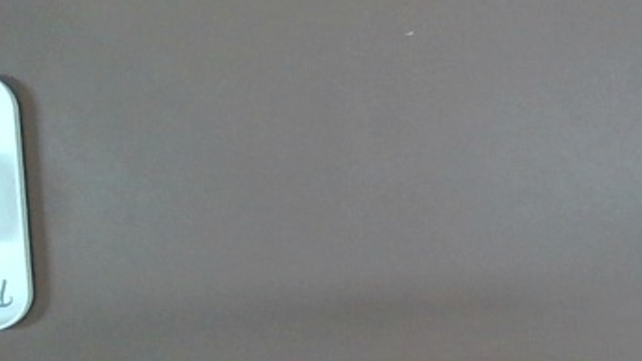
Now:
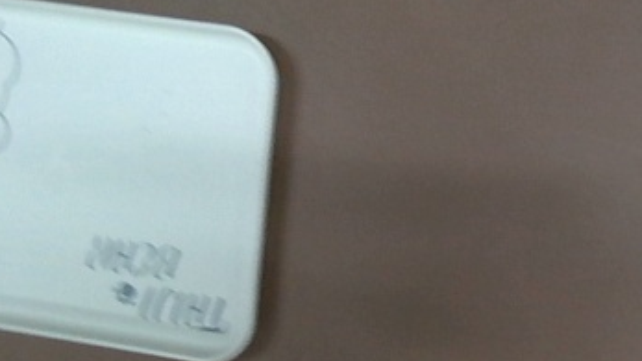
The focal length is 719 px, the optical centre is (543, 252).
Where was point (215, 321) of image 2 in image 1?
[0, 297]
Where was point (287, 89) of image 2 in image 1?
[27, 111]
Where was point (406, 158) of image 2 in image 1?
[126, 147]
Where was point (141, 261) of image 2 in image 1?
out of view
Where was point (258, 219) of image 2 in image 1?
[21, 212]
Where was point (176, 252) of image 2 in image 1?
out of view
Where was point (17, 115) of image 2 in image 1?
out of view
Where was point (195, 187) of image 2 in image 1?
out of view
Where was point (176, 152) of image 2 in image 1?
out of view
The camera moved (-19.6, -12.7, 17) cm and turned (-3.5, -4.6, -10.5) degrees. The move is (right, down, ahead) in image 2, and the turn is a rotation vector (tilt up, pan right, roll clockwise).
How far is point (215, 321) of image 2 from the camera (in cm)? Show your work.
In image 1: (0, 297)
Lens distortion: too large to triangulate
Depth ≈ 47.7 cm
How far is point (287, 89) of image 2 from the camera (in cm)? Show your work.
In image 1: (27, 111)
Lens distortion: too large to triangulate
Depth ≈ 46.1 cm
